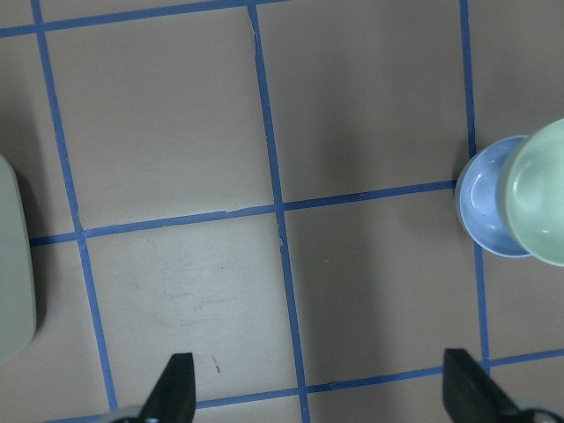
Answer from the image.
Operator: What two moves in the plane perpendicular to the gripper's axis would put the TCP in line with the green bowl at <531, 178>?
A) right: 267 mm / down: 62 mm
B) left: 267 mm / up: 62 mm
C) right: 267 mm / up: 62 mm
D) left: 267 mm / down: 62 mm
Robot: C)
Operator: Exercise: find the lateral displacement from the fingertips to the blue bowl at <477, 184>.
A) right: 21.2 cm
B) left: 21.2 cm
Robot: A)
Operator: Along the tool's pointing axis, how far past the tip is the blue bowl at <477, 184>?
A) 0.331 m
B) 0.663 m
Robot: A)
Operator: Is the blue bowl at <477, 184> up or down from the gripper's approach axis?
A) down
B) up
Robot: B)
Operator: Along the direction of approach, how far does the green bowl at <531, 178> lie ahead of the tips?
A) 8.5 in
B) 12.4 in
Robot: B)
